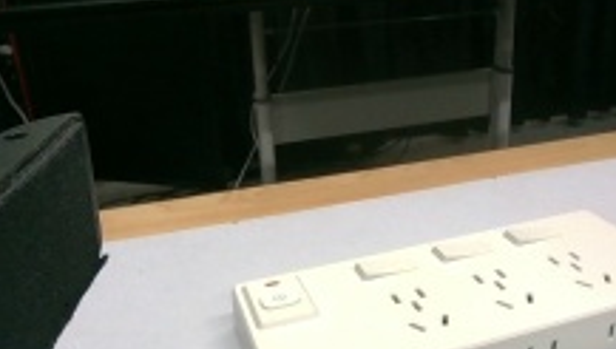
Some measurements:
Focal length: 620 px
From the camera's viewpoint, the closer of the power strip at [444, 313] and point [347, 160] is the power strip at [444, 313].
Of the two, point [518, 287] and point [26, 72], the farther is point [26, 72].
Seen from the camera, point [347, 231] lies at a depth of 0.42 m.
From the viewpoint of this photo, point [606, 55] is 2.65 m away.
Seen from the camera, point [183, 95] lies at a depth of 2.04 m.
